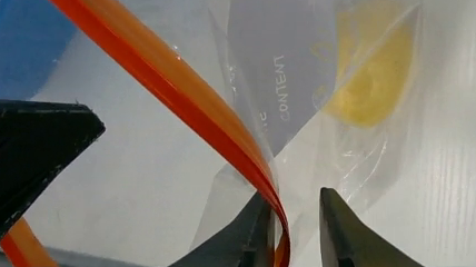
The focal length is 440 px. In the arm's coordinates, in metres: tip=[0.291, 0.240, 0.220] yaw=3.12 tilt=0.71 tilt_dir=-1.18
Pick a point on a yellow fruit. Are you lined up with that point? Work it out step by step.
Yellow fruit: pixel (373, 76)
Spot straight below the gripper: (385, 108)
Offset right in the picture ≈ -0.011 m
Offset up in the picture ≈ 0.025 m
Picture right, in the arm's axes = (cos(yaw), sin(yaw)) = (cos(3.12), sin(3.12)) = (-1.000, 0.022)
Picture up, in the arm's axes = (-sin(yaw), cos(yaw)) = (-0.022, -1.000)
Move = offset right × picture right + offset up × picture up = -0.011 × (-1.000, 0.022) + 0.025 × (-0.022, -1.000) = (0.010, -0.025) m
Goal = tip + move = (0.291, 0.240) + (0.010, -0.025) = (0.301, 0.215) m
Distance to move = √(0.010² + (-0.025)²) = 0.027 m
Lined up (within 0.02 m)? 0.027 ≥ 0.02, so no
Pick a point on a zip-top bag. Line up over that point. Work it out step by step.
Zip-top bag: pixel (275, 26)
Spot straight below the gripper: (385, 108)
Offset right in the picture ≈ -0.089 m
Offset up in the picture ≈ 0.063 m
Picture right, in the arm's axes = (cos(yaw), sin(yaw)) = (cos(3.12), sin(3.12)) = (-1.000, 0.022)
Picture up, in the arm's axes = (-sin(yaw), cos(yaw)) = (-0.022, -1.000)
Move = offset right × picture right + offset up × picture up = -0.089 × (-1.000, 0.022) + 0.063 × (-0.022, -1.000) = (0.088, -0.065) m
Goal = tip + move = (0.291, 0.240) + (0.088, -0.065) = (0.379, 0.175) m
Distance to move = √(0.088² + (-0.065)²) = 0.109 m
Lined up to begin with (within 0.02 m)? 0.109 ≥ 0.02, so no
